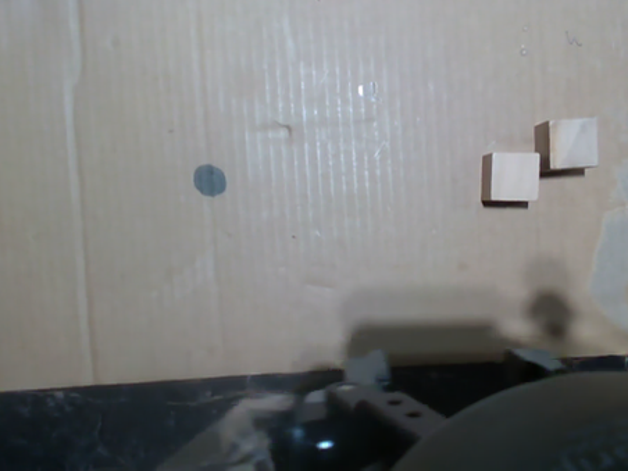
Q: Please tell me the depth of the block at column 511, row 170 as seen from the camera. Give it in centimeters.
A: 39.2 cm
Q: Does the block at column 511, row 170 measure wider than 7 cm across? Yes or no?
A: No
